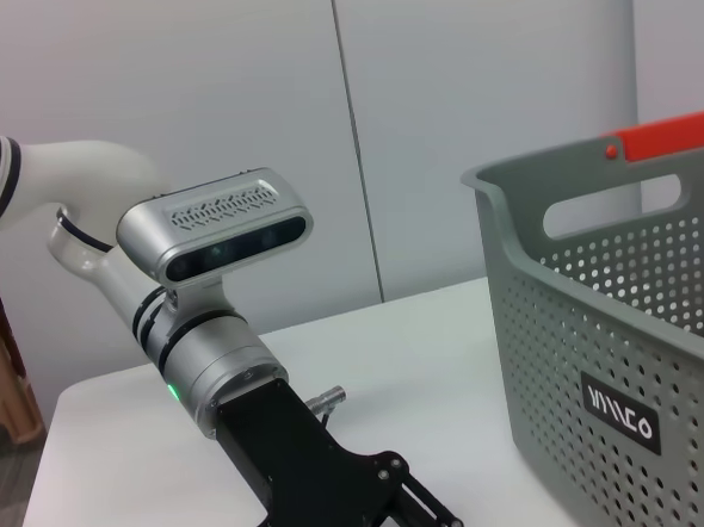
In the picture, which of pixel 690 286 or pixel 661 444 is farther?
pixel 690 286

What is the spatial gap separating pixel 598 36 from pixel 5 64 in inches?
24.54

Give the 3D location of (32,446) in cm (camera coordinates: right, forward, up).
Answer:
(-95.9, 219.2, -55.2)

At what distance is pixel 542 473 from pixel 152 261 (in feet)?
0.886

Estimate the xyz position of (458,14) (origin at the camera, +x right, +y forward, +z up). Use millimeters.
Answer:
(114, 781, 266)

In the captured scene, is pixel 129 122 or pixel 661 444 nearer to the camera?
pixel 661 444

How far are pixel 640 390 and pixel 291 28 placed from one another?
55.7cm

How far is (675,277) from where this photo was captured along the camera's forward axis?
0.537 m

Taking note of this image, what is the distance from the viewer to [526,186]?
487 mm

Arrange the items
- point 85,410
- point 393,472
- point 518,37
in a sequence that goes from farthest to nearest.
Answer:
point 518,37
point 85,410
point 393,472

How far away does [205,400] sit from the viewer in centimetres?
42.1

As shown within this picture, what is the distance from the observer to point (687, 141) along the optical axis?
1.695 ft

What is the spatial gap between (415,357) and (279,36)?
1.167 ft

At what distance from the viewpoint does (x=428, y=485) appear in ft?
1.601

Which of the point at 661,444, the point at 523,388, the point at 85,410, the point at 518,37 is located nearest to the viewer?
the point at 661,444

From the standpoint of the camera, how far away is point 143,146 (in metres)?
0.754

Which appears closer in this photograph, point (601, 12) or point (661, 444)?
point (661, 444)

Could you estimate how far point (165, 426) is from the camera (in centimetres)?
63.5

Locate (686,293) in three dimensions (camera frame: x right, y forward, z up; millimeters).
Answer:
(249, 542, -23)

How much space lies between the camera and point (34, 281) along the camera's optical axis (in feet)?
2.530

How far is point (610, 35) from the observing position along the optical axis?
2.697ft

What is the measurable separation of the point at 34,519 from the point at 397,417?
0.917 ft

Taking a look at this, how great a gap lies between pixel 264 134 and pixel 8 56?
0.253m
